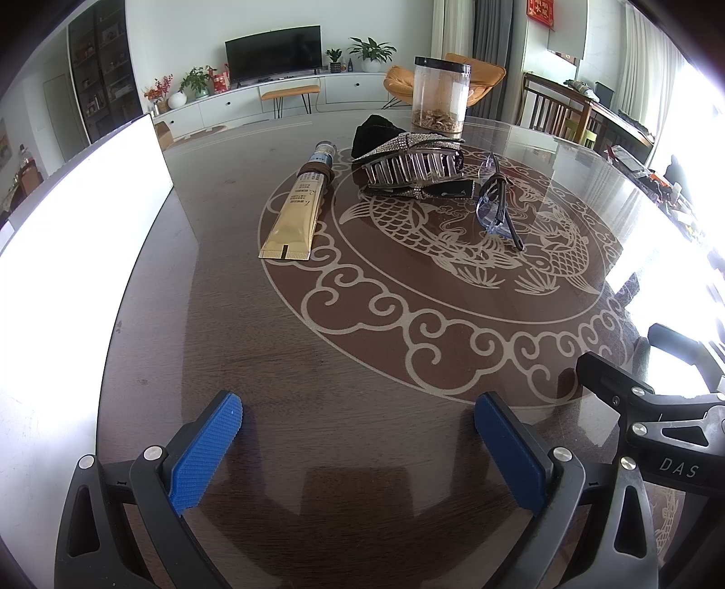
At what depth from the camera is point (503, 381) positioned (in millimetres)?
120

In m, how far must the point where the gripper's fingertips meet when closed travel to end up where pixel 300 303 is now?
0.054

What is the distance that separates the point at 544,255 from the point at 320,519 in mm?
221

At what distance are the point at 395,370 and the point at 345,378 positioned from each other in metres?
0.023

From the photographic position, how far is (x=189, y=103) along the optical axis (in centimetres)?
173.3

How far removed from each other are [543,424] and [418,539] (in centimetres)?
7.9

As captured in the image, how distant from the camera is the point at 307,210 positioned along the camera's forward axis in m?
0.183

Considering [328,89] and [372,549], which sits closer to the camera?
[372,549]

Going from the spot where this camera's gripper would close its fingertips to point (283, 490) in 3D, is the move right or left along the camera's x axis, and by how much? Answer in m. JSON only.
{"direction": "left", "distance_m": 0.029}

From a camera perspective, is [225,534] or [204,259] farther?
[204,259]

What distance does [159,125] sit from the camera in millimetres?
1647

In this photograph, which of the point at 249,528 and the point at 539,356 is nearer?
the point at 249,528

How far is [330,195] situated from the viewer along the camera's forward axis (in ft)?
0.710

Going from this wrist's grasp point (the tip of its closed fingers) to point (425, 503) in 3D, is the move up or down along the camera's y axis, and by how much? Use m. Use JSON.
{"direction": "down", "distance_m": 0.040}

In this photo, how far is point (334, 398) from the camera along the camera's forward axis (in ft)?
0.389

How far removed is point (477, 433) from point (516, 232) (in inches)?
6.42

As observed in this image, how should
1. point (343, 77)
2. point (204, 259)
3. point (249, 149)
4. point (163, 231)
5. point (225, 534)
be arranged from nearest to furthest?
point (225, 534) → point (204, 259) → point (163, 231) → point (249, 149) → point (343, 77)

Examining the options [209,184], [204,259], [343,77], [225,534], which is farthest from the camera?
[343,77]

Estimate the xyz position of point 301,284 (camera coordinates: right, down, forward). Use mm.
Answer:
(-31, -17, 158)

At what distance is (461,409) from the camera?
0.114m

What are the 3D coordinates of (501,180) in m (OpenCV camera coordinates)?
(0.119, -0.109, 0.187)

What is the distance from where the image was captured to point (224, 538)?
0.079 metres

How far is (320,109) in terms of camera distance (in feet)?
6.778

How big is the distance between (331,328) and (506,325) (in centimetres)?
9.6

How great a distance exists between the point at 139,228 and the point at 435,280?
24.5cm

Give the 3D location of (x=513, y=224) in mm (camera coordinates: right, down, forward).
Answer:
(132, -75, 198)

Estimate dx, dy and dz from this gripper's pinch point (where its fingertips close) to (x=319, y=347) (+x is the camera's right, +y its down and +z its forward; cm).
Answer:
(-1.7, -1.9, 0.3)
